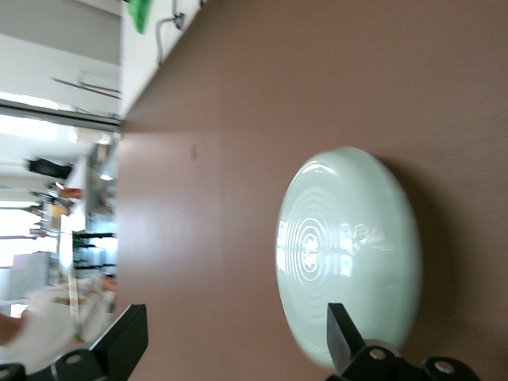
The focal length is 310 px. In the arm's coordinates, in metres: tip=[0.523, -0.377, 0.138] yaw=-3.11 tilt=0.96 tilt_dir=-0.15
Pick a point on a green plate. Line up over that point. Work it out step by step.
Green plate: at (350, 253)
Where the gripper would land: (356, 282)
Error right in the picture ≈ -0.004 m
Error up in the picture ≈ 0.020 m
Picture right, in the arm's axes = (cos(yaw), sin(yaw)) = (cos(-3.11), sin(-3.11)) = (-1.000, -0.032)
Picture up, in the arm's axes = (-sin(yaw), cos(yaw)) = (0.032, -1.000)
Move = error right · picture right + error up · picture up = -0.004 · (-1.000, -0.032) + 0.020 · (0.032, -1.000) = (0.005, -0.020) m
Goal = tip + move = (0.523, -0.377) + (0.005, -0.020) = (0.528, -0.397) m
Distance to move = √(0.005² + (-0.020)²) = 0.021 m
Already lined up (within 0.02 m)? 0.021 ≥ 0.02, so no
